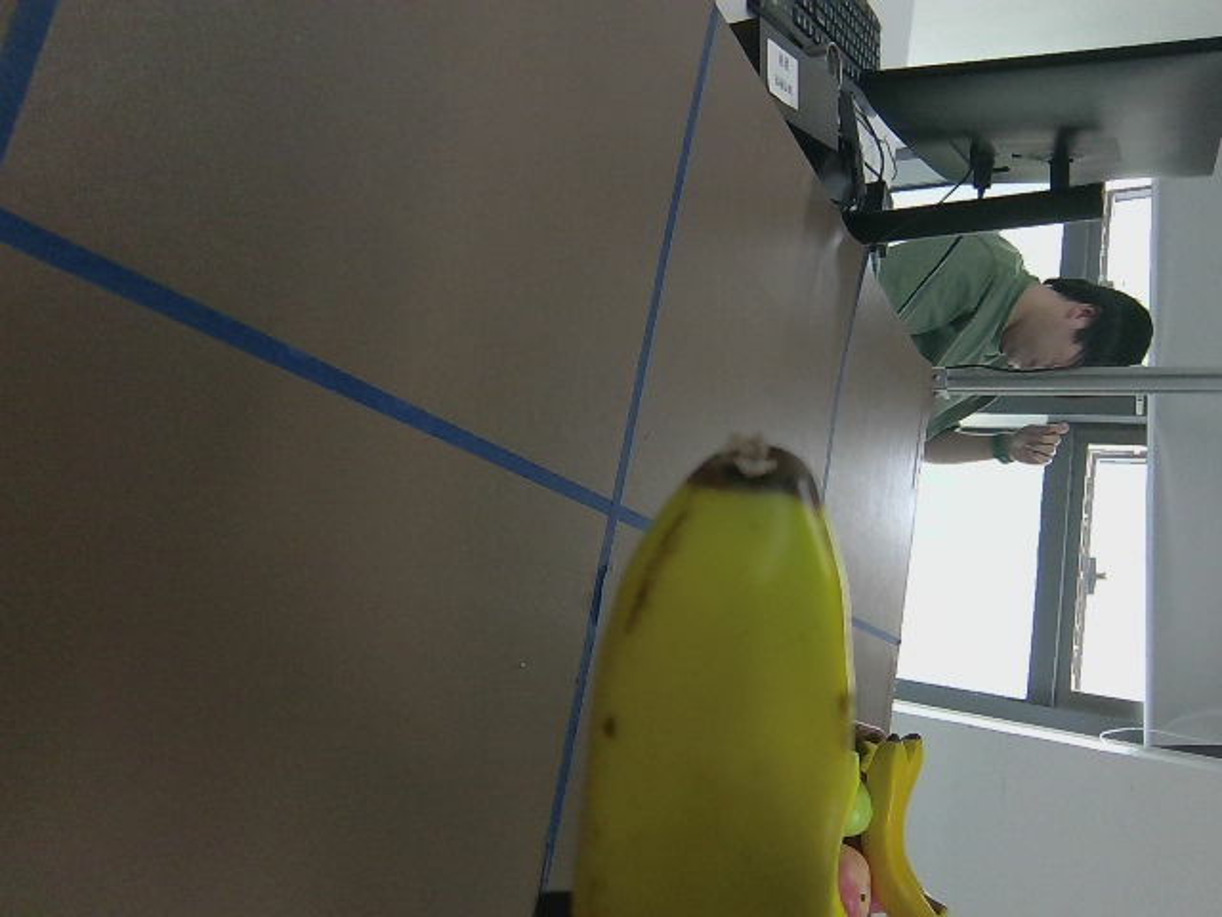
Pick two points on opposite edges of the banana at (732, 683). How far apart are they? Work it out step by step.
True size: about 3.3 cm
Opposite edges: (597, 671), (852, 695)
Size in the image = sqrt((852 - 597)^2 + (695 - 671)^2) = 256 px
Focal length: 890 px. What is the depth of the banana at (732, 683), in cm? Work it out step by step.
Distance = focal length * true size / size in the image = 890 * 3.3 / 256 = 11.5 cm
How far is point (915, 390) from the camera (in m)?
1.241
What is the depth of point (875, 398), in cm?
107.4
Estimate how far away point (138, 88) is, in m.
0.309
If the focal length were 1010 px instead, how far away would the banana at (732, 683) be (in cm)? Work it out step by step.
Distance = focal length * true size / size in the image = 1010 * 3.3 / 256 = 13.0 cm
